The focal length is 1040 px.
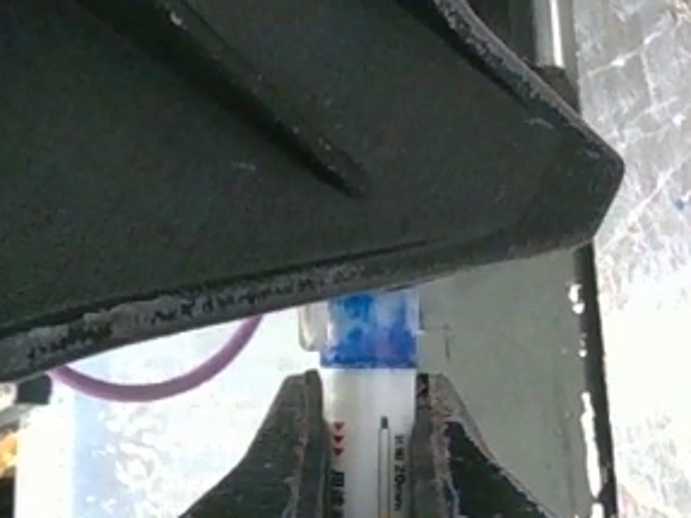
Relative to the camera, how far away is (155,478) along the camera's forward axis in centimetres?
56.4

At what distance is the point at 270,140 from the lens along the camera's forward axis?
10.6cm

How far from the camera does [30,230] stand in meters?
0.093

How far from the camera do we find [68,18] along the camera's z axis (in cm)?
9.6

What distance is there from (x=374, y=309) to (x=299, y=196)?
0.021 meters

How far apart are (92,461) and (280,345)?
0.237 meters

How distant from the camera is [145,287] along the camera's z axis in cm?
9.8

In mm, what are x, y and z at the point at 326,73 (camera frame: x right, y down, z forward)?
(-2, -19, 108)

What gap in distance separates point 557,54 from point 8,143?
0.892 ft

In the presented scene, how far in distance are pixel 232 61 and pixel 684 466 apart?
8.68 inches

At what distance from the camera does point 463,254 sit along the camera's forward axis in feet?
0.381

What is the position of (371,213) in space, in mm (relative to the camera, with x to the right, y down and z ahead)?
(3, -5, 110)

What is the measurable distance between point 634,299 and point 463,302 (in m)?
0.076

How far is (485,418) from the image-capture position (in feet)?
1.139

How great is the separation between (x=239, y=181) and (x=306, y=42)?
16 mm

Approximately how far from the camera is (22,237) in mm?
92

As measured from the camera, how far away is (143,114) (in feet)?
0.325

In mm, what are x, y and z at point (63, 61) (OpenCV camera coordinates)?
(-25, -18, 96)
